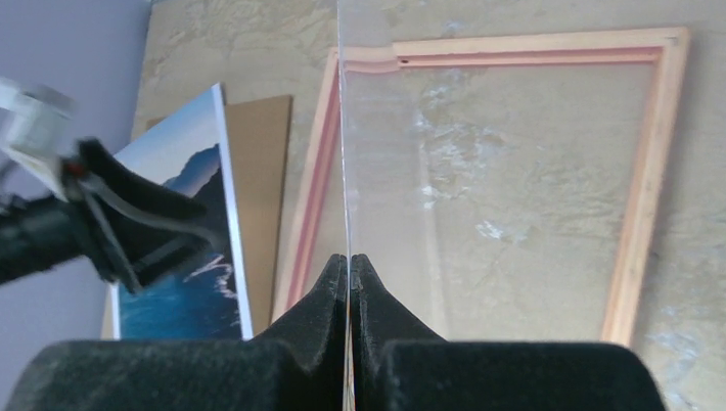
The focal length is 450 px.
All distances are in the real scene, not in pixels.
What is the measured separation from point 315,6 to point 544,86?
30.6cm

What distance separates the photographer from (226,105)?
2.012 feet

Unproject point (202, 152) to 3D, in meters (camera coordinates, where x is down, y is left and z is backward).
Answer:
(-0.074, 0.226, -0.623)

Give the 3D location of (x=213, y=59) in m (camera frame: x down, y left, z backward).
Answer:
(-0.213, 0.220, -0.648)

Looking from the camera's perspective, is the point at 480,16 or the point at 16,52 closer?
the point at 480,16

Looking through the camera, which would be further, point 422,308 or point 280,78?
point 280,78

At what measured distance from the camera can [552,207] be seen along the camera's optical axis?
378 mm

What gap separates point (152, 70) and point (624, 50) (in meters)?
0.676

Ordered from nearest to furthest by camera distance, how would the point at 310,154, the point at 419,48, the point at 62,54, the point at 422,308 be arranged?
the point at 422,308 → the point at 419,48 → the point at 310,154 → the point at 62,54

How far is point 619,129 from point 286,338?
1.207 ft

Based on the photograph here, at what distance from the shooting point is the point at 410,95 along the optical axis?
1.531ft

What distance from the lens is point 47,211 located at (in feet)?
1.078

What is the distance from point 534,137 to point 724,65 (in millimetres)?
138

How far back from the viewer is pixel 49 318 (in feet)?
2.255

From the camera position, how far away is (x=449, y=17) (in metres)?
0.455

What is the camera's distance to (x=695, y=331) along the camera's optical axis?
0.316 metres

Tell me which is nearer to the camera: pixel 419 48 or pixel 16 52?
pixel 419 48

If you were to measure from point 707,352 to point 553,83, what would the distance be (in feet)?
0.778

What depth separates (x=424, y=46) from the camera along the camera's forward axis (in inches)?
18.15

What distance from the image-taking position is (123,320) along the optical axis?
0.671m

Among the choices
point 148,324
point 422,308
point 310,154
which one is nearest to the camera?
point 422,308

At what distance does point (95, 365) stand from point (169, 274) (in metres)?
0.369

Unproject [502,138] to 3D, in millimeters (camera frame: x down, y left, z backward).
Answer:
(-61, -127, -409)
